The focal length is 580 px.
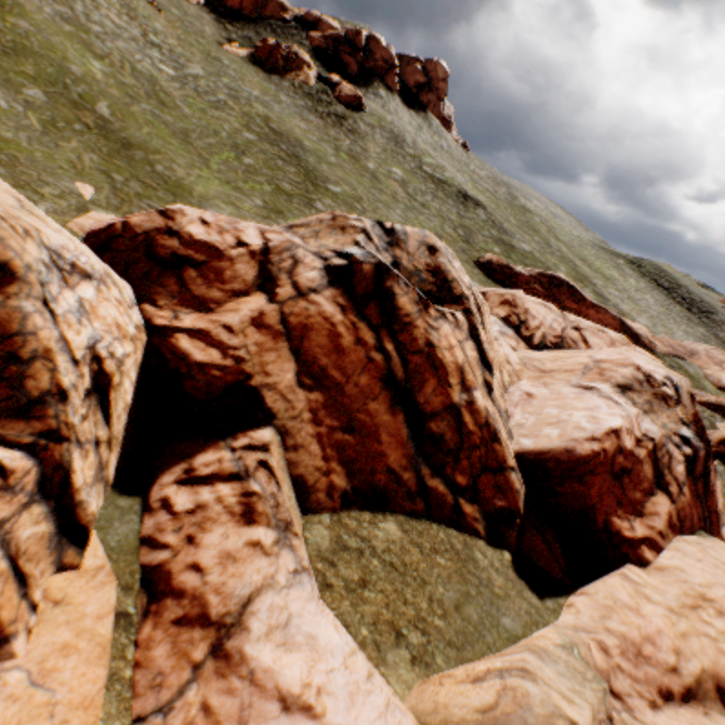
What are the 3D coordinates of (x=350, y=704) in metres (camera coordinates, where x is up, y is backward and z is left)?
(-6.80, -12.54, 0.12)

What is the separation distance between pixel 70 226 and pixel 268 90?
36273 mm

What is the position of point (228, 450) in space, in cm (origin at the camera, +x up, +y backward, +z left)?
(-229, -1680, 350)

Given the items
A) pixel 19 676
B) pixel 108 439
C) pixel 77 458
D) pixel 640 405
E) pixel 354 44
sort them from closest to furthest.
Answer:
1. pixel 19 676
2. pixel 77 458
3. pixel 108 439
4. pixel 640 405
5. pixel 354 44

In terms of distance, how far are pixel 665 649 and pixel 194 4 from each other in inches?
2784

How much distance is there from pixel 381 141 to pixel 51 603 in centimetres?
5252

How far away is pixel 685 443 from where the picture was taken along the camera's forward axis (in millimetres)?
25654

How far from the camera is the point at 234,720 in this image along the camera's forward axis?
1205cm

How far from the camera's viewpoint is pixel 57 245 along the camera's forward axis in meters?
13.9

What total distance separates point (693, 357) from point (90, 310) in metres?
54.0

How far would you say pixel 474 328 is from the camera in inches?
920

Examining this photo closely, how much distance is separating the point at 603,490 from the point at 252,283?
15319 millimetres

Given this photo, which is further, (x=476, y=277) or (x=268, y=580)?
(x=476, y=277)

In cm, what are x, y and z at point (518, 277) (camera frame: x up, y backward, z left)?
(713, -4625, -1297)

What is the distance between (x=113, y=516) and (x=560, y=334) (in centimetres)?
2903

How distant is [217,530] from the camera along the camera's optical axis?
15.1 meters

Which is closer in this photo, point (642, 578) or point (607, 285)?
point (642, 578)

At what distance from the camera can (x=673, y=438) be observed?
25652mm

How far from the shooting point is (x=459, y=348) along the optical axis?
868 inches

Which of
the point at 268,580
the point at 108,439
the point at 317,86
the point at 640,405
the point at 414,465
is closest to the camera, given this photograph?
the point at 268,580

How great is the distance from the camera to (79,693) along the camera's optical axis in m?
12.0

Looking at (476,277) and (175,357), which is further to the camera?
(476,277)

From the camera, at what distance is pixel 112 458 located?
15689 mm
